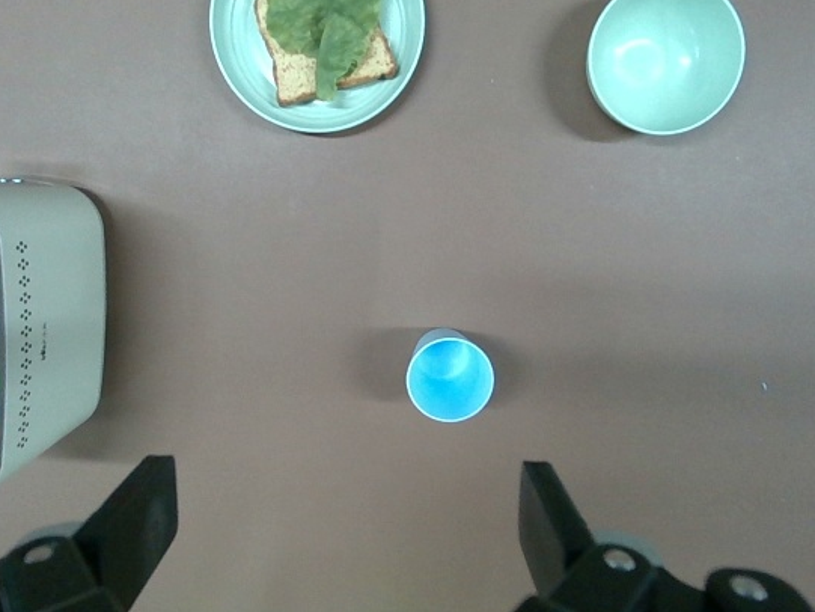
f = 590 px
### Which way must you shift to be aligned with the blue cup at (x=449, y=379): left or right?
Easy: right.

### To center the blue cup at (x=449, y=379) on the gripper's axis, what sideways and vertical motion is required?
Move the gripper 0.075 m to the right and 0.086 m down.

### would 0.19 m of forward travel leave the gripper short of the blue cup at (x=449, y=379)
yes

